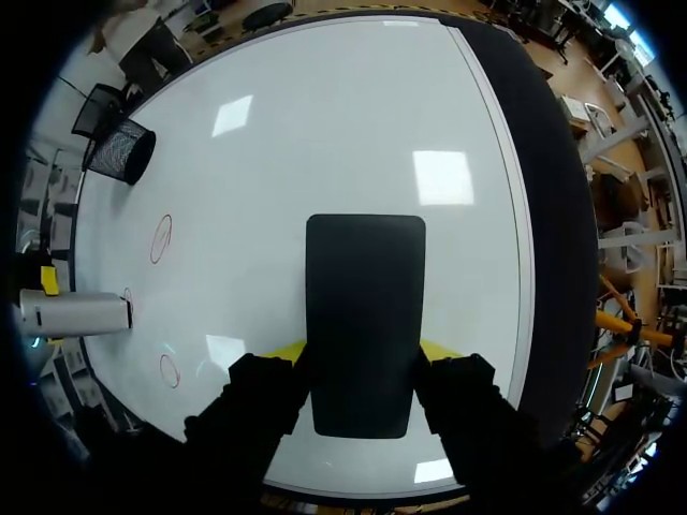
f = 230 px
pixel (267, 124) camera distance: 17 centimeters
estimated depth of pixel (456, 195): 15 centimeters
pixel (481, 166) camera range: 15 centimeters
